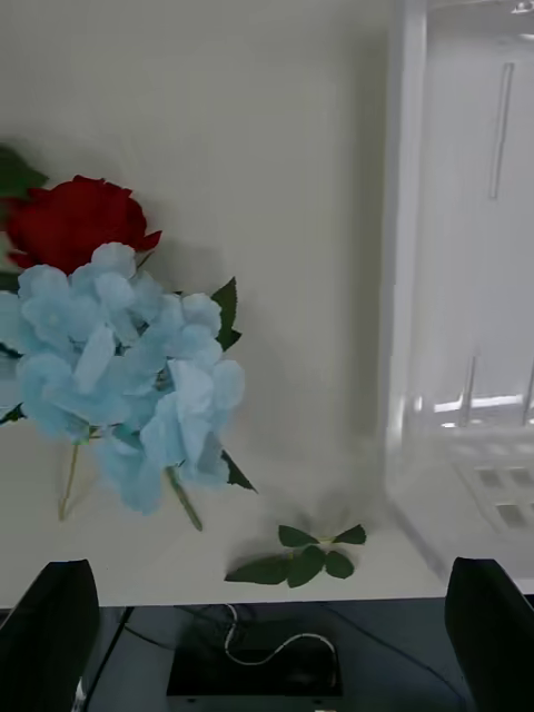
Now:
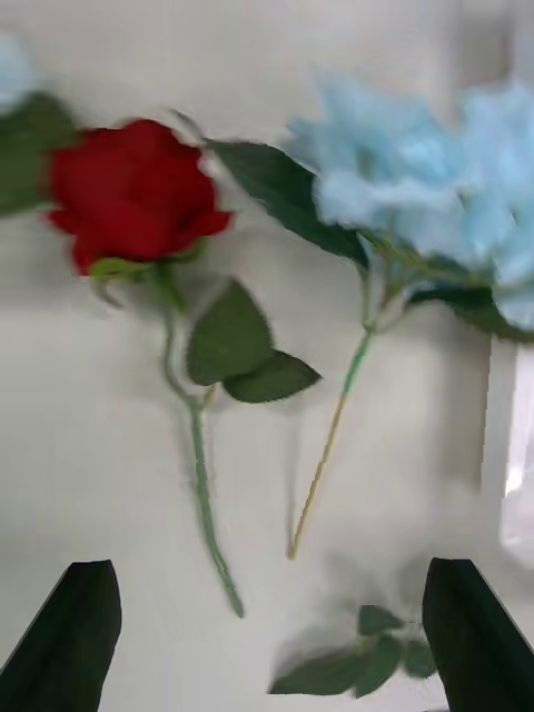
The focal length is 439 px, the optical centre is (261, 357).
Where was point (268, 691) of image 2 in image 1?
[225, 579]
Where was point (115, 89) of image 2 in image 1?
[58, 135]
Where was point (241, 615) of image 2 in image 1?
[200, 529]
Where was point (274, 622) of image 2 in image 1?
[224, 533]
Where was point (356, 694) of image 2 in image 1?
[289, 585]
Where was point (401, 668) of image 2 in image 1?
[324, 569]
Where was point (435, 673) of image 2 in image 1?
[352, 574]
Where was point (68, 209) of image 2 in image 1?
[25, 252]
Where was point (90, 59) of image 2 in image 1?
[35, 112]
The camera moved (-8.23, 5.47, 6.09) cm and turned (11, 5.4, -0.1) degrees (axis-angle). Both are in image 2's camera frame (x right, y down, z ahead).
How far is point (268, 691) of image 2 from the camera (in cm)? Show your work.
In image 1: (225, 579)
Lens distortion: too large to triangulate
Depth by eye ≈ 32.5 cm
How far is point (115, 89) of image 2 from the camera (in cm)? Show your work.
In image 1: (58, 135)
Lens distortion: small
With the camera's turn undone = (58, 135) rotated by (-11, -5.4, 0.1) degrees = (23, 225)
Shift in y = 225 - 89 = 136 px
Pixels from centre = 225 - 357 = -132 px
Depth = (focal length × move down - pixels from centre × move ahead) / shift = (439 × 5.47 - (-132) × 6.09) / 136 = (2401.33 - (-803.88)) / 136 = 3205.21 / 136 = 23.6 cm
